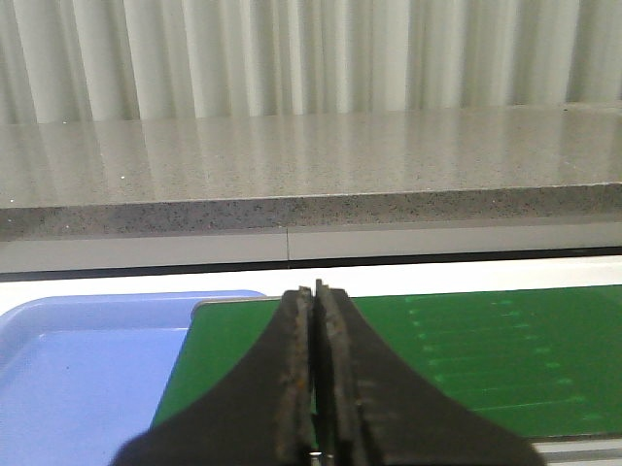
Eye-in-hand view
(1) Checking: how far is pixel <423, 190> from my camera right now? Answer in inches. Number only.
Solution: 21.9
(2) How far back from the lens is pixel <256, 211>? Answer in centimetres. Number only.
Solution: 55.9
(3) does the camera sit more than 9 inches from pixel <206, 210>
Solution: yes
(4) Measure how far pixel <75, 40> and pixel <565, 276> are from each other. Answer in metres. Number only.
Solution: 1.033
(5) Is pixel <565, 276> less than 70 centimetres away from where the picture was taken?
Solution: yes
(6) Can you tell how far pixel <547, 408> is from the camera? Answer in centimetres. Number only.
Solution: 27.1
